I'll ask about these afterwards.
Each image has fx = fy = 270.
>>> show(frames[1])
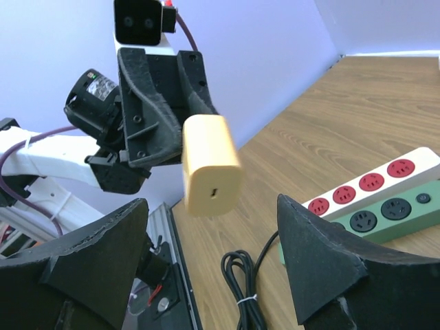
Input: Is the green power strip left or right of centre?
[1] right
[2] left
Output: 1
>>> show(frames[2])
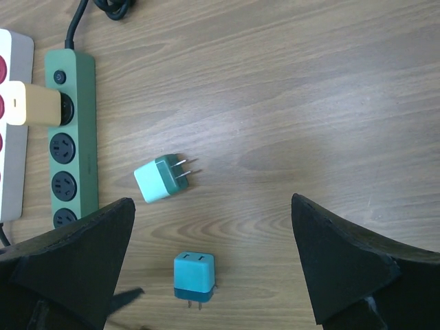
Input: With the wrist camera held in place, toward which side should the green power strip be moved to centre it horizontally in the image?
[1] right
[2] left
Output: 1
